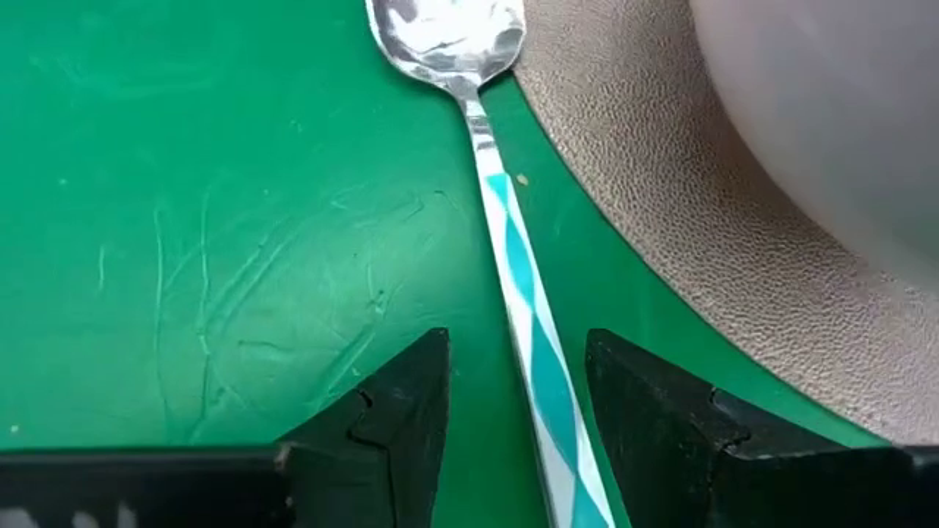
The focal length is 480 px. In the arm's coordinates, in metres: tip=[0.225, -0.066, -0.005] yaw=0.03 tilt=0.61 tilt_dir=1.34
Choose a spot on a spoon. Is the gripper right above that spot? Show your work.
Spoon: pixel (505, 233)
Spot straight below the gripper: (514, 352)
Gap right in the image ≈ -0.001 m
Gap up in the image ≈ 0.029 m
Image right, in the arm's axes = (cos(yaw), sin(yaw)) = (cos(0.03), sin(0.03)) = (1.000, 0.030)
Image up, in the arm's axes = (-sin(yaw), cos(yaw)) = (-0.030, 1.000)
Move = gap right · image right + gap up · image up = -0.001 · (1.000, 0.030) + 0.029 · (-0.030, 1.000) = (-0.002, 0.029) m
New position = tip + move = (0.225, -0.066) + (-0.002, 0.029) = (0.223, -0.037) m
Length of the move = √((-0.002)² + 0.029²) = 0.029 m
Lined up (within 0.02 m)? 0.029 ≥ 0.02, so no
